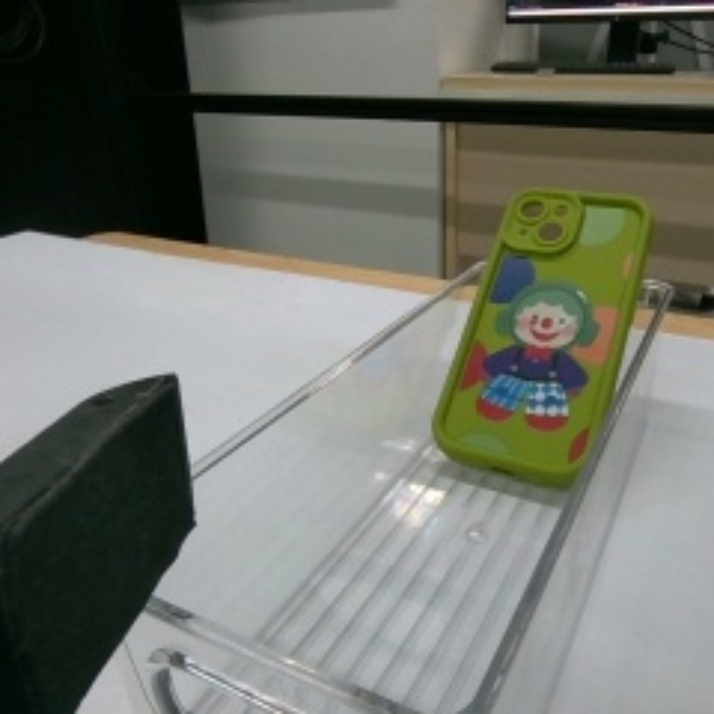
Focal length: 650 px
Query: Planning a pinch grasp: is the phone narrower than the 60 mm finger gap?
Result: no
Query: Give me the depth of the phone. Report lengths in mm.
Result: 295
